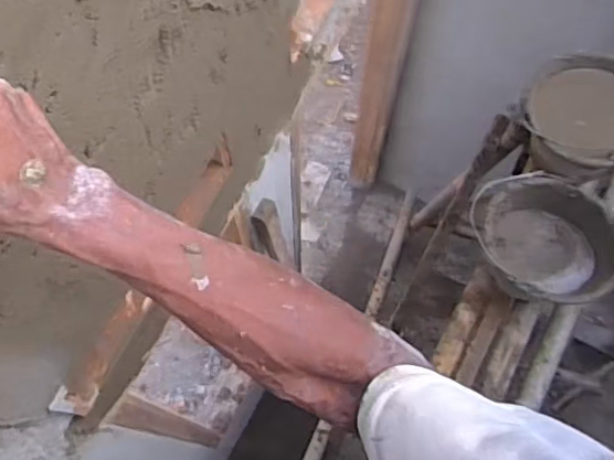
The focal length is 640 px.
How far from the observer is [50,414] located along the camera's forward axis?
2.965ft

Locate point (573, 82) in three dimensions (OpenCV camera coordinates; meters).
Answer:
(0.640, -0.355, 1.549)

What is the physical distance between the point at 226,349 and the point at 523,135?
1.631 metres

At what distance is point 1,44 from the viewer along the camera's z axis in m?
0.486

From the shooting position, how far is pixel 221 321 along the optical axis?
16.08 inches

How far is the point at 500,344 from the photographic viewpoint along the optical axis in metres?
1.594

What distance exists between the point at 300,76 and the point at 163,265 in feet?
3.129

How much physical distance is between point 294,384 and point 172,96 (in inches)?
19.44

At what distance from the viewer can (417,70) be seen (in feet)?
9.381

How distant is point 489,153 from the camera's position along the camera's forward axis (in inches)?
77.75

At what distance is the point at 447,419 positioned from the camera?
0.343m

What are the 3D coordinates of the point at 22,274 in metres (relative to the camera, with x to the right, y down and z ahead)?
(-0.294, 0.046, 0.653)

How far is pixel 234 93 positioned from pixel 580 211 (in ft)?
2.914

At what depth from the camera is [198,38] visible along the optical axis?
802mm

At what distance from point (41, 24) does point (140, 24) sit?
15.4 centimetres

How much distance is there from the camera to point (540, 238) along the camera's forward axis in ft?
5.087

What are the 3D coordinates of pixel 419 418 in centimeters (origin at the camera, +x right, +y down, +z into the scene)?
(6.2, 10.5, 35.4)

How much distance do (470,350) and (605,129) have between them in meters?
0.612
